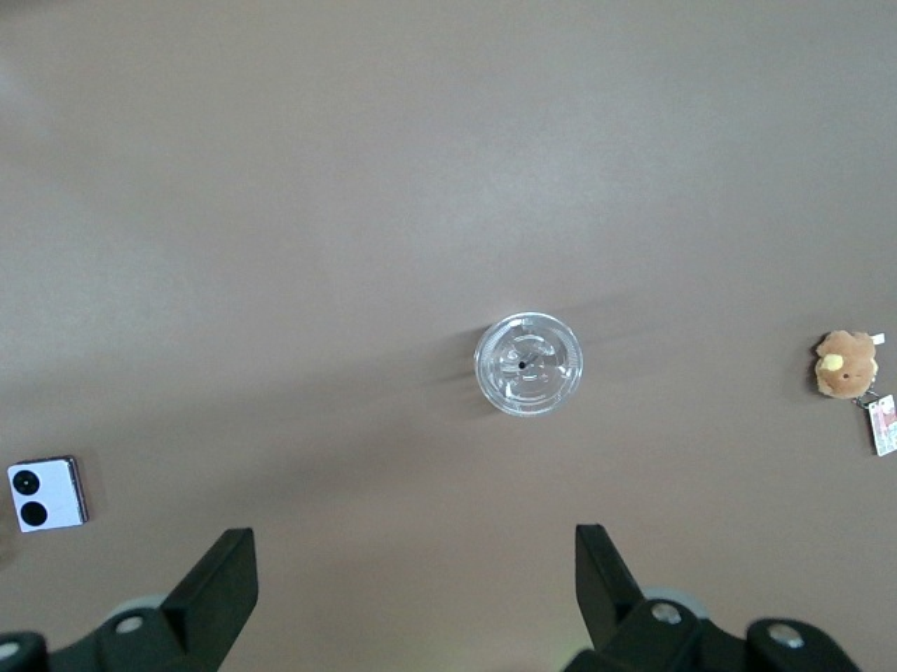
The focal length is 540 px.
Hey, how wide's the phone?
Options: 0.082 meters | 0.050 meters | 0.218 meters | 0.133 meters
0.082 meters
